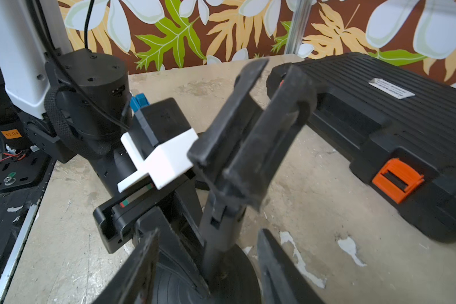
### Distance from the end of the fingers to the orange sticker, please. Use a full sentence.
The gap between the jaw tips and the orange sticker is about 15.1 inches.

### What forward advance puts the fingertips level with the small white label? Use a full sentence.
To be level with the small white label, the gripper must still advance 11.3 inches.

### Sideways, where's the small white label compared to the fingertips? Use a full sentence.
The lateral move that lines the hand up with the small white label is 13.3 inches to the right.

